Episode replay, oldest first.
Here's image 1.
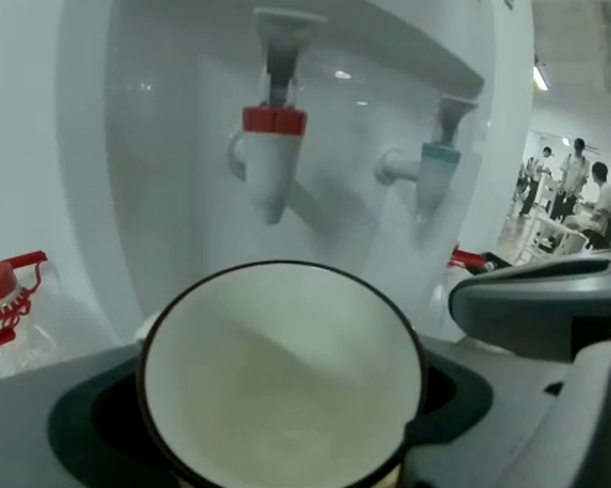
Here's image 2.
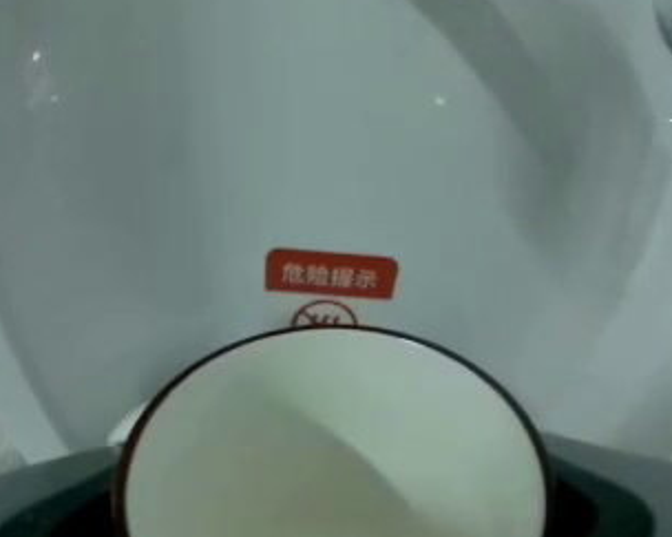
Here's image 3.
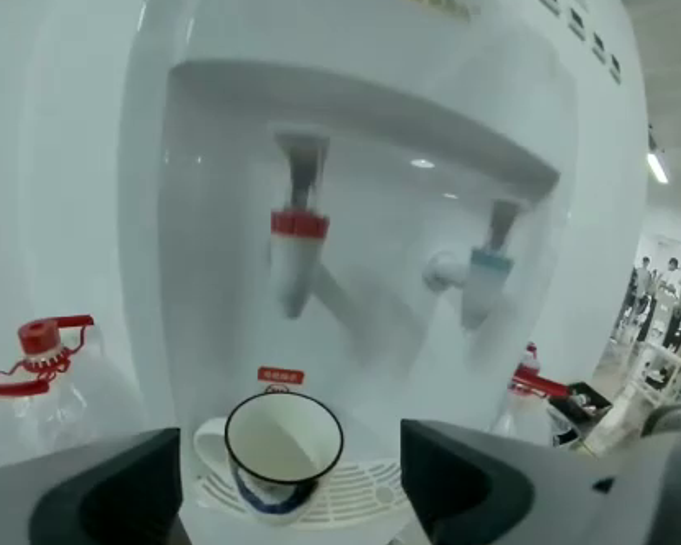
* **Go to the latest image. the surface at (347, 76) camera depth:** 0.09 m
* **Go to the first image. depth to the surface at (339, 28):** 0.08 m
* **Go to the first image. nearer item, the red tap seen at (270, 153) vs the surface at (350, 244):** the red tap seen at (270, 153)
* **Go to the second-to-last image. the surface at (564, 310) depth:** 0.10 m
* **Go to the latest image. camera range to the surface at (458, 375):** 0.19 m
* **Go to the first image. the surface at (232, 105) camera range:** 0.08 m
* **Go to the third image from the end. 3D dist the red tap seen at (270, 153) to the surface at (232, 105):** 0.04 m
